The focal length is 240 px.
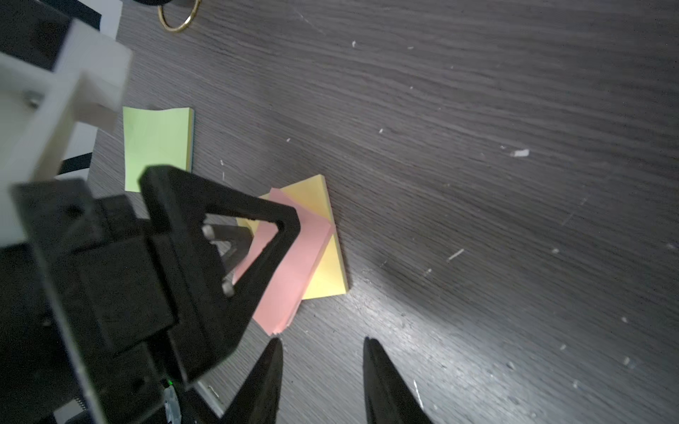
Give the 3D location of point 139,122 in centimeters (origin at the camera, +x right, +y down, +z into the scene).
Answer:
(-18.3, -8.4, 23.2)

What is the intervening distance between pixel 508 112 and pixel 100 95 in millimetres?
184

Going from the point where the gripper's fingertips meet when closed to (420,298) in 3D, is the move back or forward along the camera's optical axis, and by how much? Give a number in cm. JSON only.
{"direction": "forward", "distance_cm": 4.4}

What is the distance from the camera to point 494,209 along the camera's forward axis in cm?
12.4

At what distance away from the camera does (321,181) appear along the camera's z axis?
0.157 meters

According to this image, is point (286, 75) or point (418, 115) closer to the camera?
point (418, 115)

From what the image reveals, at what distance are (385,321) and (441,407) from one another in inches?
2.02

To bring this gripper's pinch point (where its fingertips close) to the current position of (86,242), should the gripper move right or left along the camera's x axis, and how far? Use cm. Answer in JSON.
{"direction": "left", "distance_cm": 5.9}

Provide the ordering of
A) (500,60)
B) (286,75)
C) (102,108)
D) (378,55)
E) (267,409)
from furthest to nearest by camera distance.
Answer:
1. (286,75)
2. (378,55)
3. (500,60)
4. (102,108)
5. (267,409)

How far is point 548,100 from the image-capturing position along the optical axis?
114mm

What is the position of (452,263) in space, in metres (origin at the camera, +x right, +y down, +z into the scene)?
(0.070, 0.026, 0.132)

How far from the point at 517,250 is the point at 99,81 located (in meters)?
0.198

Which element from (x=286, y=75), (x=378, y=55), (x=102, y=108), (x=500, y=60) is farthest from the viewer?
(x=286, y=75)

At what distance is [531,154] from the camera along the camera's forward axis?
0.117 metres

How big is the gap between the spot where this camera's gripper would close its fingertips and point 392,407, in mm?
38

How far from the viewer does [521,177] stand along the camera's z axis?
119 mm

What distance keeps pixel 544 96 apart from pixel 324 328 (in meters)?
0.174

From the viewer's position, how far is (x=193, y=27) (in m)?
0.219

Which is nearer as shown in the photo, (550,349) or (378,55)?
(550,349)

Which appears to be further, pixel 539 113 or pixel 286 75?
pixel 286 75

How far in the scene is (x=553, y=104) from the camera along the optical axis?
4.47 inches

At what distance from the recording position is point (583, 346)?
0.361ft

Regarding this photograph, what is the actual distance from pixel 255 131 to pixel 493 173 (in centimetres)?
16.4

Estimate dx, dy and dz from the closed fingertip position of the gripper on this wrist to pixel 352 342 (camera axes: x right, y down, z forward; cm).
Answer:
(1.6, 2.9, 6.2)

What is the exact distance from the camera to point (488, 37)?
124 mm

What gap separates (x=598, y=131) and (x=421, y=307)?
0.373ft

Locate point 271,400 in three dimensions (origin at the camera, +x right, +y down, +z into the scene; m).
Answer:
(-0.018, 0.058, 0.079)
